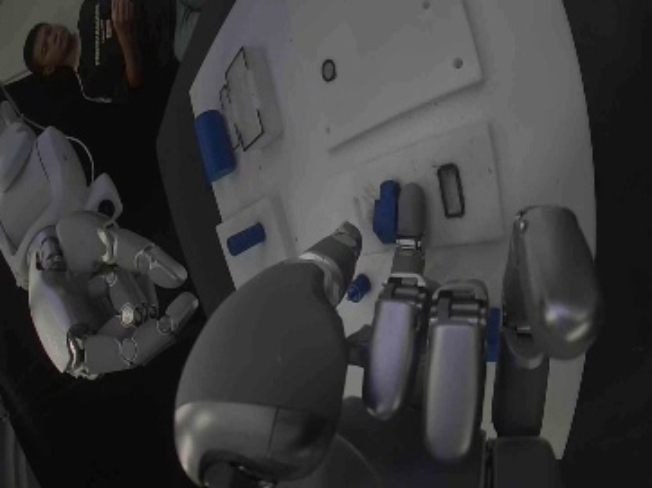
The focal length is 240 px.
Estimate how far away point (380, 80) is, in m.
0.126
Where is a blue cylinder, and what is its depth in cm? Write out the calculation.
Position in the image: (213, 139)
Edges: (206, 112), (222, 177)
Apparent span = sqrt((222 - 206)^2 + (177 - 112)^2) = 67 px
Actual span: about 6.1 cm
Distance from the camera = focal length * actual span / apparent span = 240 * 6.1 / 67 = 21.9 cm
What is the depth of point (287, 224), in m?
0.223
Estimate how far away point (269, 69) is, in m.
0.177
